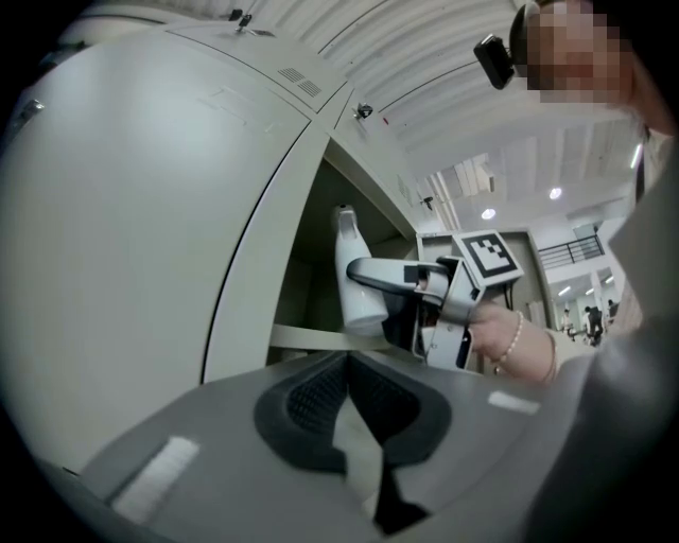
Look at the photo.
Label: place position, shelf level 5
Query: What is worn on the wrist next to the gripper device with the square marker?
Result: A beaded bracelet
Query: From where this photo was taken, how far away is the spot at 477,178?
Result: It's about 315.8 cm away.
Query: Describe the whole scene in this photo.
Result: A wide-angle view shows light-coloured metal cabinets, one of them open, with a white bottle-like object held in front of the opening by a gripper device. A hand wearing a beaded bracelet is by that device, which carries a black-and-white square marker. Dark gripper fingers are in the foreground, and a bright room with a few people is in the background.
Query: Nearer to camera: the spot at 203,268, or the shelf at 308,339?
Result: Going with the spot at 203,268.
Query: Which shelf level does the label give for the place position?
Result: The label gives shelf level 5.
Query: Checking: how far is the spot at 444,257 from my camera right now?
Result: About 14.3 cm from the camera.
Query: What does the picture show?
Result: It shows a hand-operated gripper holding a white bottle-like object at an open cabinet compartment, seen from a camera on another gripper.
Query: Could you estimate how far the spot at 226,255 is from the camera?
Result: I'd say 7.1 cm.
